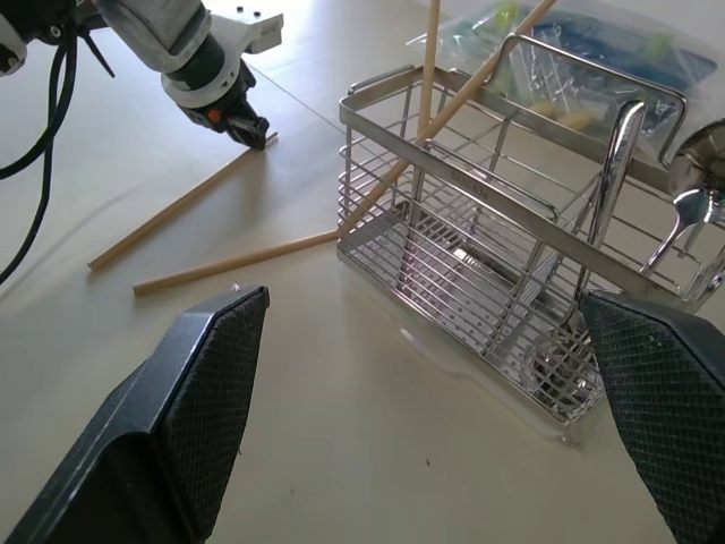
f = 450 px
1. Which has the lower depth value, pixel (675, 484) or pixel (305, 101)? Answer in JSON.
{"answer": "pixel (675, 484)"}
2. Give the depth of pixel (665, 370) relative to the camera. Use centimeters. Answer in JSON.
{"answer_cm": 7.2}
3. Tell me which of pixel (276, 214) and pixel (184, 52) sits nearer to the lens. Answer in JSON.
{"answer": "pixel (184, 52)"}
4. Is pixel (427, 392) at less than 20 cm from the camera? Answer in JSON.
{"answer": false}
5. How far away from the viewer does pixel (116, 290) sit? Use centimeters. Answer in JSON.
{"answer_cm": 33.2}
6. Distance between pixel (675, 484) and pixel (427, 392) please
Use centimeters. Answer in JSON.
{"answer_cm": 22.8}
